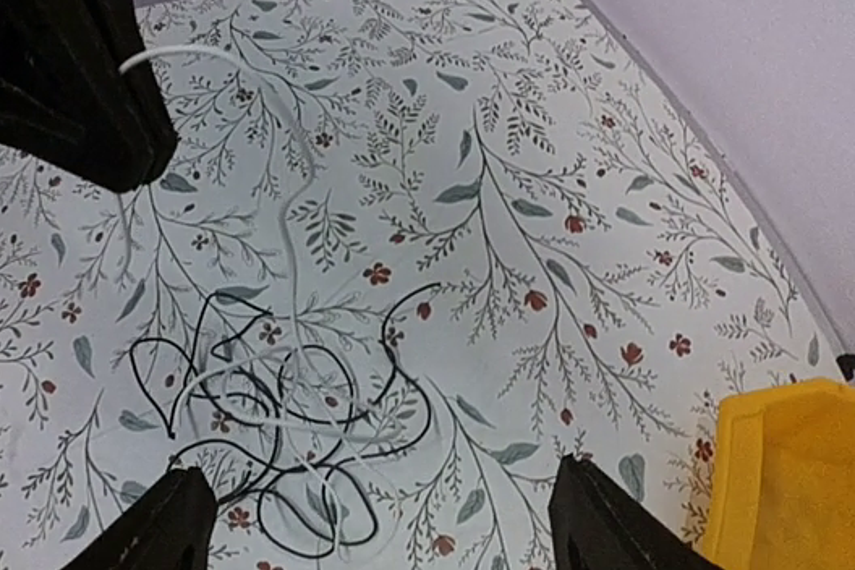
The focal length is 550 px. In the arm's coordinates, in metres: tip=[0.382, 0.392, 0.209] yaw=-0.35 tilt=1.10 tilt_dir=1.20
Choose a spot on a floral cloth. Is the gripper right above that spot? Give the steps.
Floral cloth: pixel (504, 161)
Going straight down, the gripper lands at: (366, 550)
Error right in the picture ≈ 0.109 m
Error up in the picture ≈ 0.273 m
Picture right, in the arm's axes = (cos(yaw), sin(yaw)) = (cos(-0.35), sin(-0.35)) = (0.939, -0.343)
Picture up, in the arm's axes = (-sin(yaw), cos(yaw)) = (0.343, 0.939)
Move = error right × picture right + error up × picture up = 0.109 × (0.939, -0.343) + 0.273 × (0.343, 0.939) = (0.196, 0.219) m
Target = tip + move = (0.382, 0.392) + (0.196, 0.219) = (0.578, 0.611) m
Length of the move = √(0.196² + 0.219²) = 0.294 m
Lined up (within 0.02 m)? 0.294 ≥ 0.02, so no
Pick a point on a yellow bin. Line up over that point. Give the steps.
Yellow bin: pixel (799, 496)
Going straight down, the gripper lands at: (366, 550)
Error right in the picture ≈ 0.281 m
Error up in the picture ≈ -0.010 m (measured in the arm's xy plane; from this camera angle, the point appears above the landing spot)
Picture right, in the arm's axes = (cos(yaw), sin(yaw)) = (cos(-0.35), sin(-0.35)) = (0.939, -0.343)
Picture up, in the arm's axes = (-sin(yaw), cos(yaw)) = (0.343, 0.939)
Move = error right × picture right + error up × picture up = 0.281 × (0.939, -0.343) + (-0.010) × (0.343, 0.939) = (0.260, -0.106) m
Target = tip + move = (0.382, 0.392) + (0.260, -0.106) = (0.642, 0.286) m
Length of the move = √(0.260² + (-0.106)²) = 0.281 m
Already lined up (within 0.02 m)? 0.281 ≥ 0.02, so no
